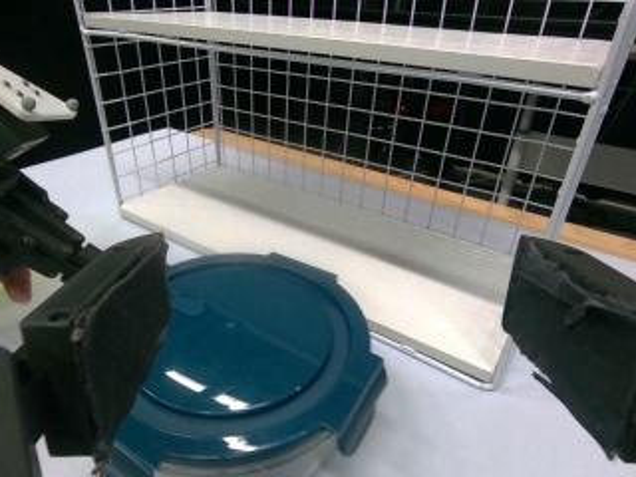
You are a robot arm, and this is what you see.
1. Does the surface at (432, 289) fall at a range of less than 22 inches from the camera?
yep
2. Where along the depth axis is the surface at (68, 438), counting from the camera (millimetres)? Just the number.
63
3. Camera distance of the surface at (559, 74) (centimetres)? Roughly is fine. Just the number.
20
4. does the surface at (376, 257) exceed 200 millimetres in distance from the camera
yep
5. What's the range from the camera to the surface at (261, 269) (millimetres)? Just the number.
273
